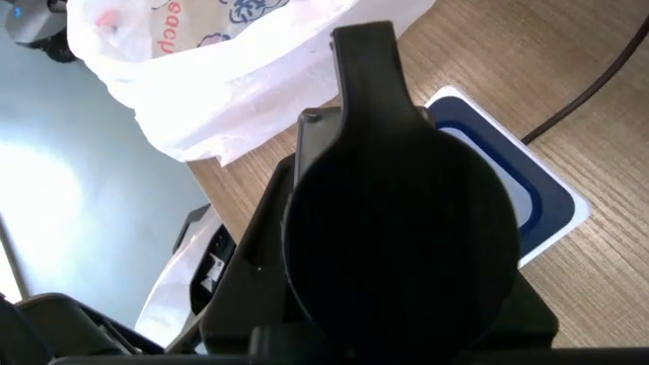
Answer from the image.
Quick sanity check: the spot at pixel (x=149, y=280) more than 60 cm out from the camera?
yes
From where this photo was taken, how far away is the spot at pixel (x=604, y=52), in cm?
21.0 cm
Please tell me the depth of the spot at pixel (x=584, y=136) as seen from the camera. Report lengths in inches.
8.2 in
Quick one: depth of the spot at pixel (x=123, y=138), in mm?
1485 mm
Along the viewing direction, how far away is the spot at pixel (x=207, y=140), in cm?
27.2 cm
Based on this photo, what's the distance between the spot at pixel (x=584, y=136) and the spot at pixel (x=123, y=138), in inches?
65.9 in
